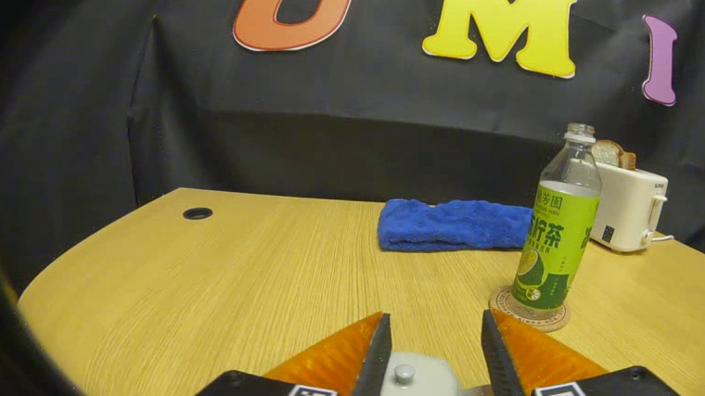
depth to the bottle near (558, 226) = 19 cm
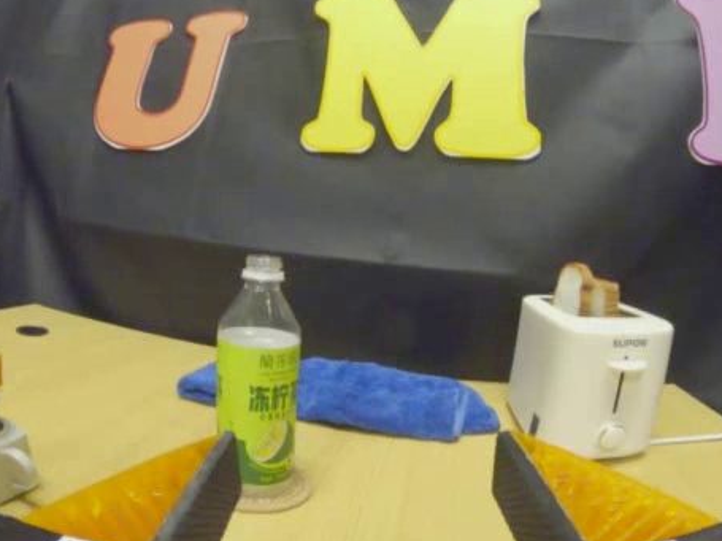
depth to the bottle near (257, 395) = 35 cm
